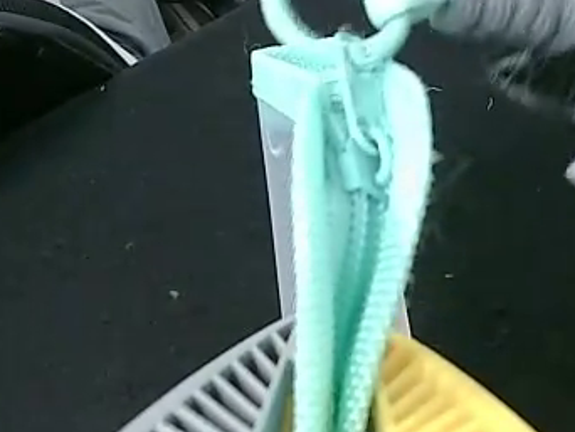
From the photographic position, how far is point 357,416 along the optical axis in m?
0.11

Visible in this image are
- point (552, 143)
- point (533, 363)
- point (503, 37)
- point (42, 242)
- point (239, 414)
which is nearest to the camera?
point (239, 414)

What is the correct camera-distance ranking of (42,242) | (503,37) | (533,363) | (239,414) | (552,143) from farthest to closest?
(42,242) → (552,143) → (533,363) → (503,37) → (239,414)

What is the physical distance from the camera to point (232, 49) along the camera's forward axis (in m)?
0.44

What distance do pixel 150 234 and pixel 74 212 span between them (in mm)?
49

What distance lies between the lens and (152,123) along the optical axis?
0.43 m

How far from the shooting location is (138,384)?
34.0cm

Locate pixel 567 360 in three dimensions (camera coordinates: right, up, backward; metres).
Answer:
(0.107, -0.056, -0.285)

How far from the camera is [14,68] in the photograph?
0.46m

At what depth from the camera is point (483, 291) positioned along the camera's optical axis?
1.021 feet

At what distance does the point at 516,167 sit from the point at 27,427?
244mm

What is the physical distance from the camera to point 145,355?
1.136ft

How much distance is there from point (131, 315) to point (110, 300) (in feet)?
0.05

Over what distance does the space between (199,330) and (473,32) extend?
0.24 m

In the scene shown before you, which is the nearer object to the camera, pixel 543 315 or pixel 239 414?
pixel 239 414

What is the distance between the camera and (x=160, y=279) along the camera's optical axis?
0.37 m

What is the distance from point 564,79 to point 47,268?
0.31m

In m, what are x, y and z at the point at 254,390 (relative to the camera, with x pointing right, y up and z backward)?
(-0.005, -0.025, -0.111)

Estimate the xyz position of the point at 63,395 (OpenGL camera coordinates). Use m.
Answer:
(-0.098, -0.079, -0.348)

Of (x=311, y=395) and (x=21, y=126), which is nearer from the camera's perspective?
(x=311, y=395)

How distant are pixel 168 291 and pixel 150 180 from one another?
7.0 centimetres

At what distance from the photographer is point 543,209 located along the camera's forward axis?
12.75 inches

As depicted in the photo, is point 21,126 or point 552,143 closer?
point 552,143
